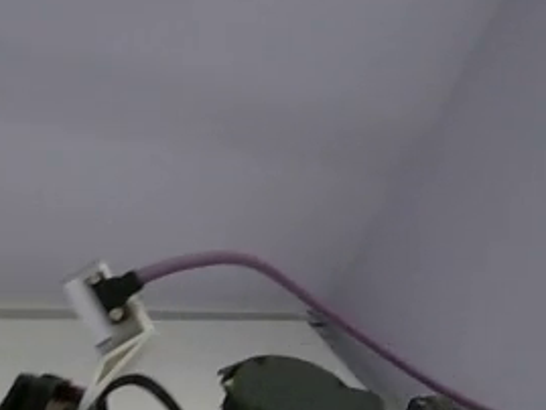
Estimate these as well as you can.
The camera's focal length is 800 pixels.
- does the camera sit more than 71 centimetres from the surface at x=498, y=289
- Yes.
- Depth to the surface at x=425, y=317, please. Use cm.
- 106.1 centimetres.
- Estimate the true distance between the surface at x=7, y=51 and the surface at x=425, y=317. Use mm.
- 625 millimetres.
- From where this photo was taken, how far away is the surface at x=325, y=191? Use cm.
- 106.0 centimetres.
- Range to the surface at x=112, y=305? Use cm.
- 34.2 centimetres.
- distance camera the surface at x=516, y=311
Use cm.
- 96.6 centimetres.
